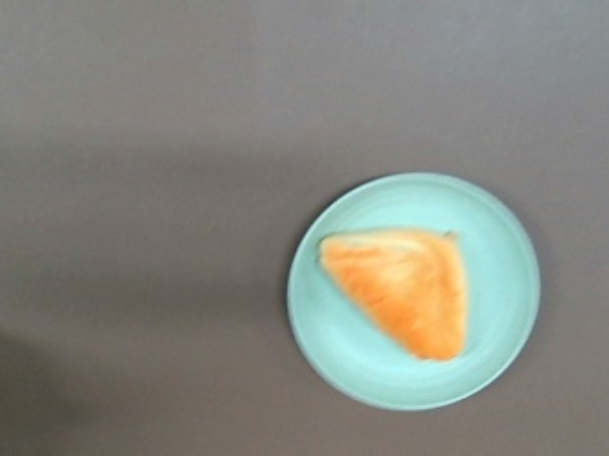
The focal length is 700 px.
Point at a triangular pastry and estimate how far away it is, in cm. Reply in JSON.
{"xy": [405, 273], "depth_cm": 54.8}
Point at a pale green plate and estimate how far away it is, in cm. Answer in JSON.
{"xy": [363, 363], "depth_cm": 59.5}
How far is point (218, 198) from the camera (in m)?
0.56
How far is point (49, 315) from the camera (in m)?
0.60
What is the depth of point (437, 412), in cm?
61.9
